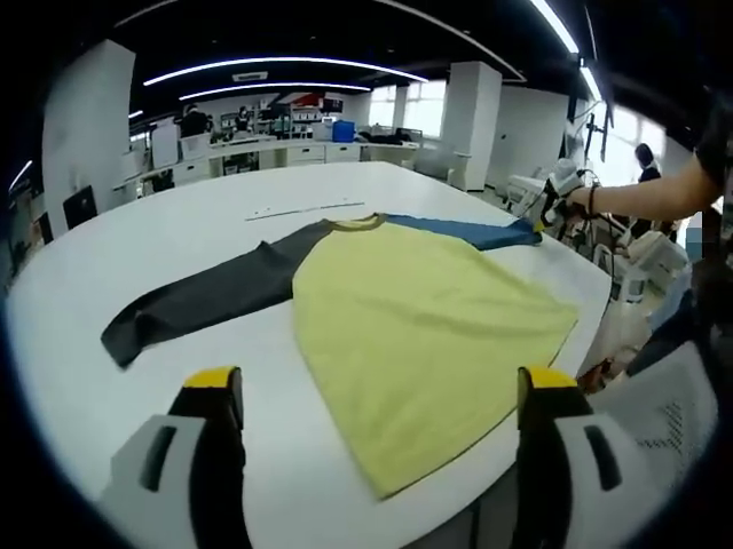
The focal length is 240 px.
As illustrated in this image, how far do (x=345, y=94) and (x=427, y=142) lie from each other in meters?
5.00

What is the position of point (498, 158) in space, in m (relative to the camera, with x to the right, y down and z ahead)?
(2.646, -2.395, 4.413)

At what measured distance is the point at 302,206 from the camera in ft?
1.80

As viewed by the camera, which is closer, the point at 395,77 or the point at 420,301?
the point at 420,301

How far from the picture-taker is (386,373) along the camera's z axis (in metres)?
0.21

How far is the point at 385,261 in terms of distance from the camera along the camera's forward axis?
0.36 metres

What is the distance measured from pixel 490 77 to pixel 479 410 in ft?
16.74

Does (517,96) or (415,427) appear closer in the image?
(415,427)

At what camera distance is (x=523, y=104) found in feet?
11.28

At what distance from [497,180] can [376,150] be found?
124.51 inches

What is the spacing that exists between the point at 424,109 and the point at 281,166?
4.32 metres

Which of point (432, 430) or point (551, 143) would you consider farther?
point (551, 143)

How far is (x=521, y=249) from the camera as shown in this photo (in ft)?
1.56

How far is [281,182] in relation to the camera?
73.2cm

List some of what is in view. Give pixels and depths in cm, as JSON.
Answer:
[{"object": "thin pale strip", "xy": [304, 209], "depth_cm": 53.0}, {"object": "dark grey sleeve", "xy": [206, 300], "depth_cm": 25.3}, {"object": "white table", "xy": [172, 229], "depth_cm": 41.0}, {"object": "blue sleeve", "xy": [470, 231], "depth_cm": 49.3}]

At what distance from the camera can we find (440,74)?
422.1cm

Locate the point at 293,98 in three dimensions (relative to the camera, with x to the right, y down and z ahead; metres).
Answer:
(-2.320, -4.674, 5.180)

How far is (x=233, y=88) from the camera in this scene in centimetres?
404.1
